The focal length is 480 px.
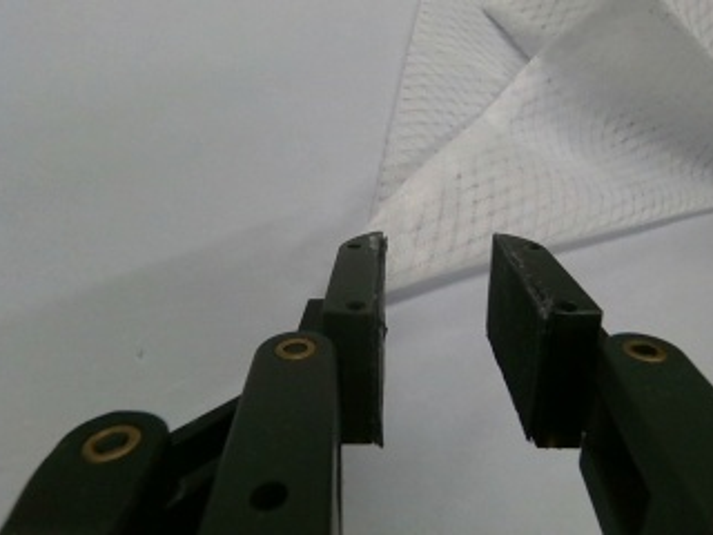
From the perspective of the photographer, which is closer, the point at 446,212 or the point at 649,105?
the point at 446,212

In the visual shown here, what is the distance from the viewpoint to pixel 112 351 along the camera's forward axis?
0.125 metres

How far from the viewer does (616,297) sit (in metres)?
0.180

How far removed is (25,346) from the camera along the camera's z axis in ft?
0.394

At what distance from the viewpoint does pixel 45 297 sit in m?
0.126

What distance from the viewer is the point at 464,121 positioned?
0.198 metres

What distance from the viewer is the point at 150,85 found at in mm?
162

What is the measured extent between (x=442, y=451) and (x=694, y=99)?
9.11 inches

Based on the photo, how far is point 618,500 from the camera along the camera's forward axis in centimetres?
6.3

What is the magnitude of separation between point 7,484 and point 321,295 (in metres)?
0.084

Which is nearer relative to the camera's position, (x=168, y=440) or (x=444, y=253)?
(x=168, y=440)

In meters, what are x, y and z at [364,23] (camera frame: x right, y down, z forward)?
(0.004, -0.105, 0.206)

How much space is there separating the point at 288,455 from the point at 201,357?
0.082 m

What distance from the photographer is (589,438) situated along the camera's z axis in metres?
0.073

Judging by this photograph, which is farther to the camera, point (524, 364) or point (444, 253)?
point (444, 253)

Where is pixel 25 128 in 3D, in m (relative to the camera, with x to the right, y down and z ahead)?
(-0.095, -0.040, 0.144)

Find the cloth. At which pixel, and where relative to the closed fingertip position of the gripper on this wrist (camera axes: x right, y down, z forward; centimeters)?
[611, 146], offset (10.1, -6.3, 10.5)

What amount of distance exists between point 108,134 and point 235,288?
0.062m
